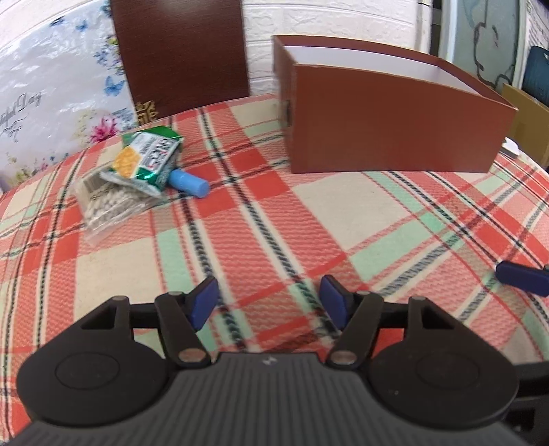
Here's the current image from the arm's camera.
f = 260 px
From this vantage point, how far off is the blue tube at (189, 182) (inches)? ~8.8 in
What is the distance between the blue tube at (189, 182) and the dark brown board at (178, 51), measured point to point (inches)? ~10.4 in
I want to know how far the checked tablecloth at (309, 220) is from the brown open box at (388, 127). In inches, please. ~4.4 in
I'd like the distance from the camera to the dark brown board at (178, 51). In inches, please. ~12.8 in
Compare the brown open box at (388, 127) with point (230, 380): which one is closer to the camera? point (230, 380)
